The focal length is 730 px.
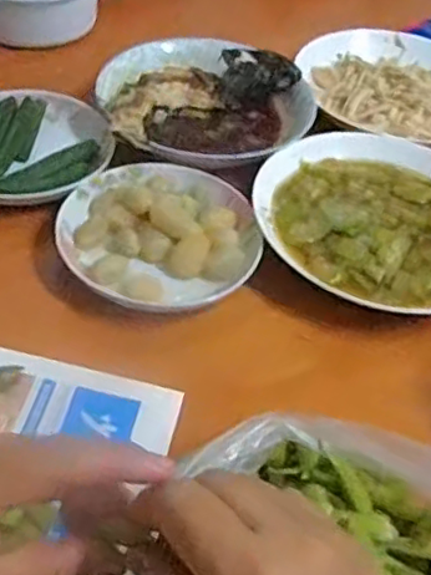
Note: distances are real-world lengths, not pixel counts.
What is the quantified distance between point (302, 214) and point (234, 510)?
1.162ft

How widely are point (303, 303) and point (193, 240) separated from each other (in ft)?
0.305

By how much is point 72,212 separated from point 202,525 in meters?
0.345

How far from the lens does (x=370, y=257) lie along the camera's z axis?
1.837 ft

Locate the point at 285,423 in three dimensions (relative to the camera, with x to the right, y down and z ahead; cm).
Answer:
(3.8, 7.4, 41.0)

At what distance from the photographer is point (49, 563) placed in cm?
29.6

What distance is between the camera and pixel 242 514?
10.52 inches

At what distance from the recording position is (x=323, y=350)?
0.534 meters

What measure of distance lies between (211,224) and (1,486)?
1.053 ft

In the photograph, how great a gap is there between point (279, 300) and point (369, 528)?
19.9 cm

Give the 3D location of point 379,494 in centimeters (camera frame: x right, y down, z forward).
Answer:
(8.9, 11.3, 42.0)

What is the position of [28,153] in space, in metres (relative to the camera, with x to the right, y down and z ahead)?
(-0.163, -0.117, 0.614)

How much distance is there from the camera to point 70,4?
75.3 centimetres

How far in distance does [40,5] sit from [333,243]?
419mm

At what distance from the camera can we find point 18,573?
29.0 centimetres

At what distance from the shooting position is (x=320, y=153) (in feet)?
2.093

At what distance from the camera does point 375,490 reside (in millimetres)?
417

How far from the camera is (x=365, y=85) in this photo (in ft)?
2.395
